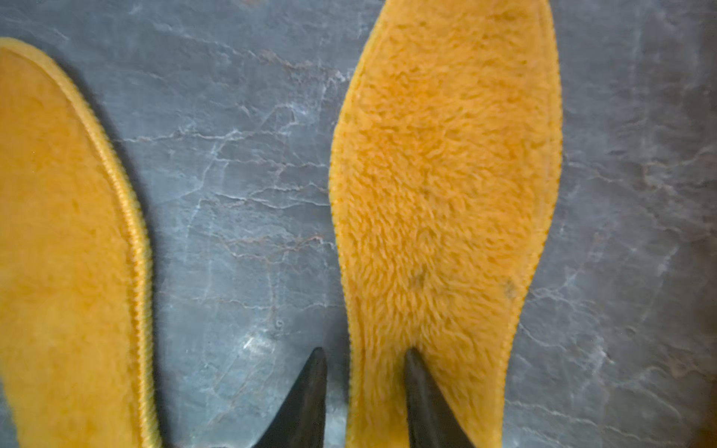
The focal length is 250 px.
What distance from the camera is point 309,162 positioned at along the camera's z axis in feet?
0.286

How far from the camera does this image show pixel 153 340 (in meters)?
0.092

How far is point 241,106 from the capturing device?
0.088 meters

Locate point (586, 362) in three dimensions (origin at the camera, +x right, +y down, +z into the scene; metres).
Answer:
(0.075, 0.045, 0.085)

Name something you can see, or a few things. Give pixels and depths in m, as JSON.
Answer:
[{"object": "table", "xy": [239, 194], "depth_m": 0.089}]

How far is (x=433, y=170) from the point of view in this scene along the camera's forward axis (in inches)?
3.34

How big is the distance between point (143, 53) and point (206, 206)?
0.055m

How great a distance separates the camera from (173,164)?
0.089 m

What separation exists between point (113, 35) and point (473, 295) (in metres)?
0.151

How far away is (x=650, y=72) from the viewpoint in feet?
0.265

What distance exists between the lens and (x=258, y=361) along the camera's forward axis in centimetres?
9.0

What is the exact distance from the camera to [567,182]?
3.31 inches

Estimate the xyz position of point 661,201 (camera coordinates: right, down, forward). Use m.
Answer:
(0.098, -0.006, 0.083)

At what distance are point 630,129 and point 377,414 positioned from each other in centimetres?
12.1

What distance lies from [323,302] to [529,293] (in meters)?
0.070
